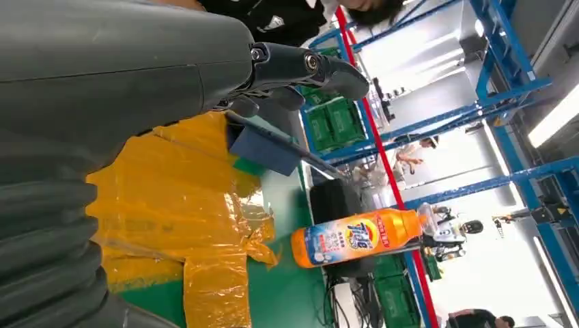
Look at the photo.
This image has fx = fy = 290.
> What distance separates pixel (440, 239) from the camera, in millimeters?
Approximately 3595 millimeters.
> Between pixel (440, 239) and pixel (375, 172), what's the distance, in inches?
45.7 inches or so.
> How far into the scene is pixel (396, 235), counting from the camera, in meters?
Looks like 0.563 meters.
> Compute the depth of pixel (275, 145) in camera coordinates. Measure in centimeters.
Roughly 60.6 centimeters from the viewpoint.
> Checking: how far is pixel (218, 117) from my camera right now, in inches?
Somewhere near 21.1 inches.
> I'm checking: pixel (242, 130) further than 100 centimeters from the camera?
No.
